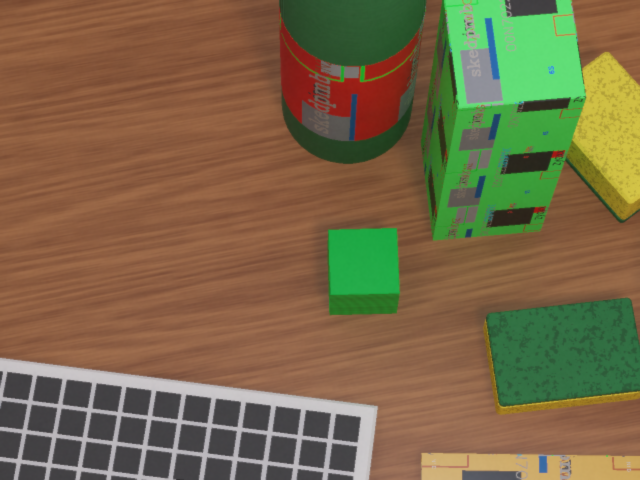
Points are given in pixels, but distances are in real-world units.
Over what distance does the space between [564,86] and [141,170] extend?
33.6 cm

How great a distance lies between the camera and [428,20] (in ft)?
4.306

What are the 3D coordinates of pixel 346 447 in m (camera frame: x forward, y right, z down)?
(1.196, 0.017, 0.129)

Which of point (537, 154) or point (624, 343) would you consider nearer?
point (537, 154)

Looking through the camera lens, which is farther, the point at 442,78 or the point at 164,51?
the point at 164,51

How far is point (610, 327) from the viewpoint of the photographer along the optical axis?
1.212 m

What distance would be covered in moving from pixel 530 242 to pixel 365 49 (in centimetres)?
21.8

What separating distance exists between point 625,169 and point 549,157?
0.380 feet

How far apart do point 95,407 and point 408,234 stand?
0.234 meters

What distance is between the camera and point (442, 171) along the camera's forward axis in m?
1.160

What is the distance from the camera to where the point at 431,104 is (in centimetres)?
119.0

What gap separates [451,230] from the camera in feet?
4.078

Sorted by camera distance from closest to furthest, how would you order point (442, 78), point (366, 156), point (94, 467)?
point (442, 78) < point (94, 467) < point (366, 156)

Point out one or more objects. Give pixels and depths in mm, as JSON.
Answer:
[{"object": "block", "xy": [363, 271], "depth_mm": 1206}]

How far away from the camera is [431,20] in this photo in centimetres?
131.3

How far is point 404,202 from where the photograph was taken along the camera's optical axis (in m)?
1.268

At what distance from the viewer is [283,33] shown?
115.4 centimetres

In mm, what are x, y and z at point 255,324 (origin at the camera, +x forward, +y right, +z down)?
(1239, -42, 55)
